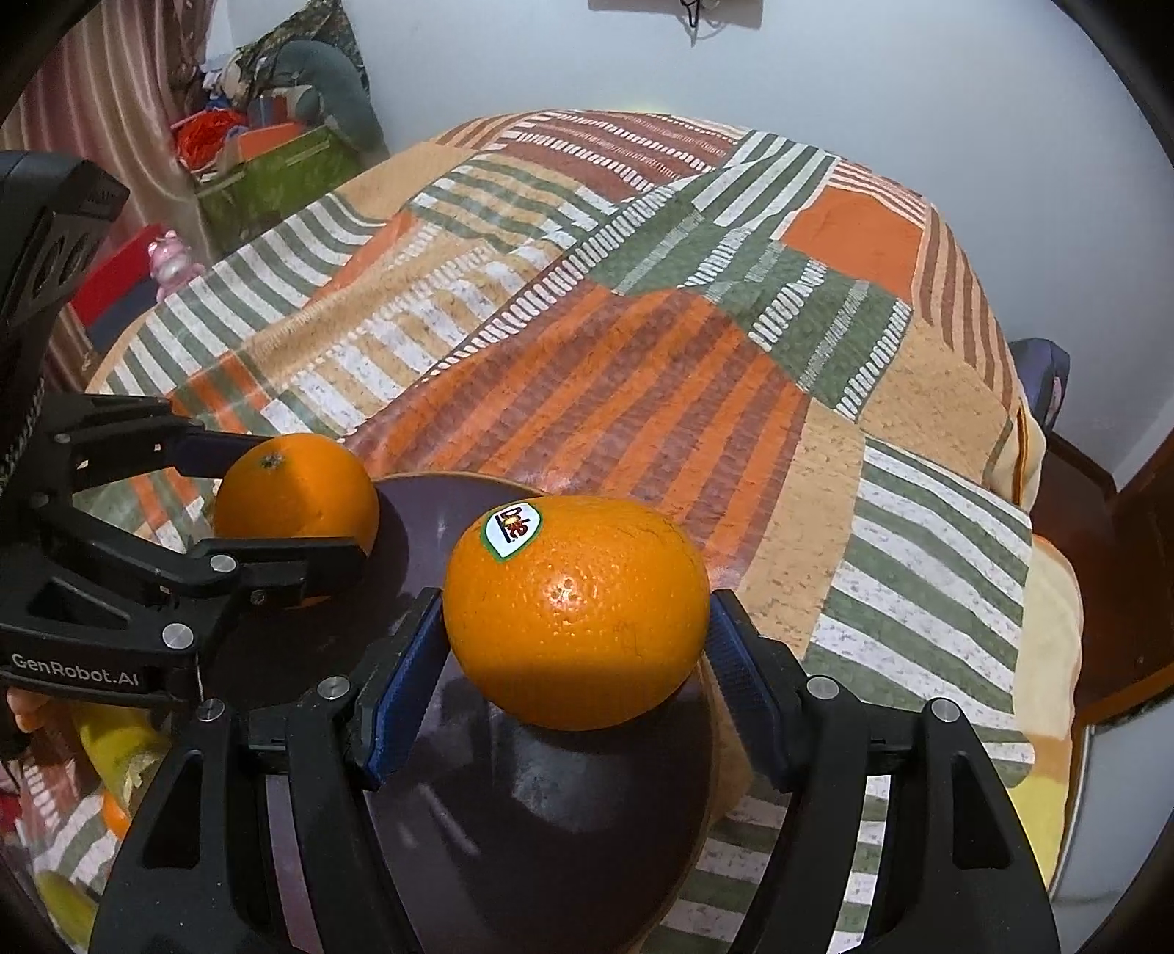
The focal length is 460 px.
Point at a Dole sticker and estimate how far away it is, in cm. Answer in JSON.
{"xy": [513, 531], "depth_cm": 9.3}
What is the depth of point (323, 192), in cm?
106.0
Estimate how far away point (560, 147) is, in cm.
32.9
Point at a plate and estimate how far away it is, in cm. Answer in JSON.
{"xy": [544, 808], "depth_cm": 11.0}
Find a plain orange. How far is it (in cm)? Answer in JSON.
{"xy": [296, 497], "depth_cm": 11.8}
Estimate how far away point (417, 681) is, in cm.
8.3
